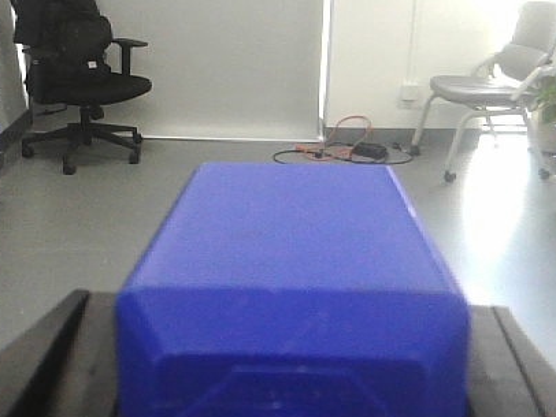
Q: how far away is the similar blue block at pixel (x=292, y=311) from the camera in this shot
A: ~0.08 metres
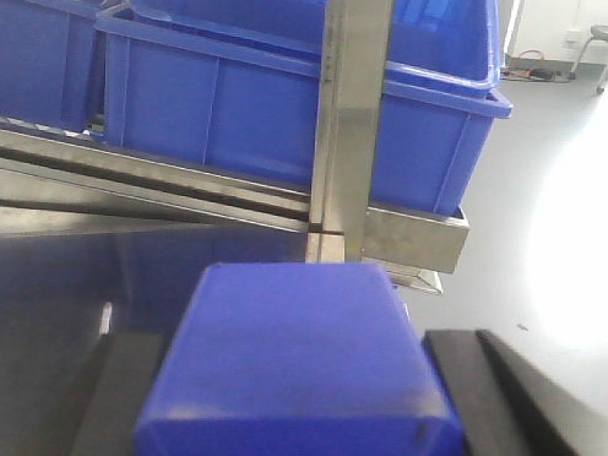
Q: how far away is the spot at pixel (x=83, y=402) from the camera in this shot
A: ~0.09 metres
